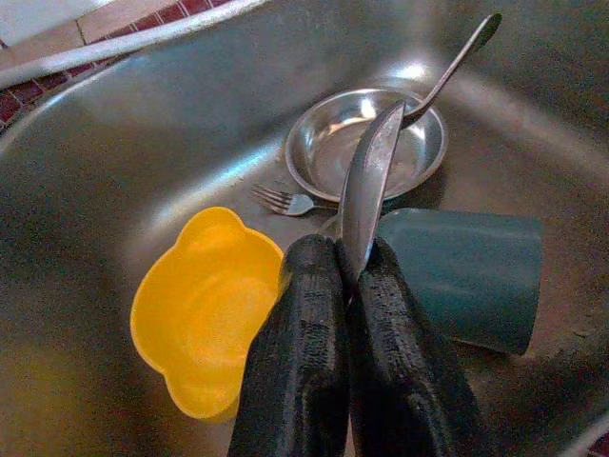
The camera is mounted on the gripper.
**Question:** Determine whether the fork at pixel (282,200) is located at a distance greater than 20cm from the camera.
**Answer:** yep

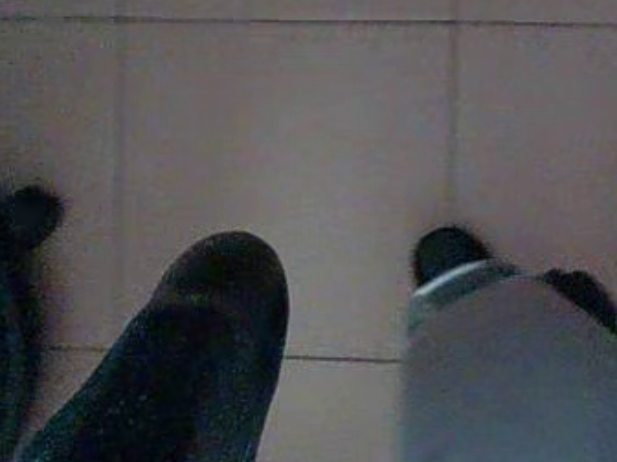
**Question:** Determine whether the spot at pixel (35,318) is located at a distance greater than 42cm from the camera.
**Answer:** yep

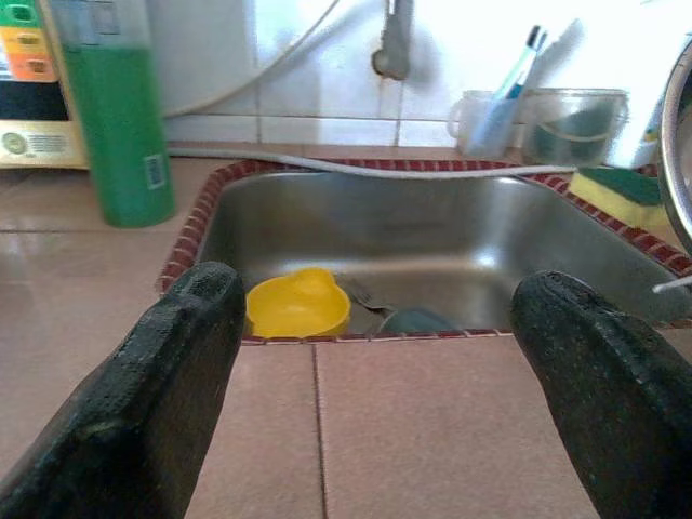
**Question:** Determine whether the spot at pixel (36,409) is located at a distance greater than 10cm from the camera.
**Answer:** yep

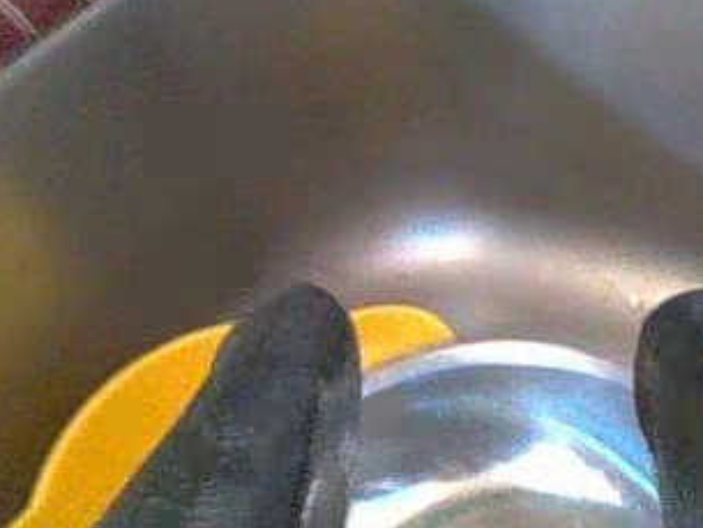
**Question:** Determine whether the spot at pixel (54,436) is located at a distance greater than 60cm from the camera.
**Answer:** nope

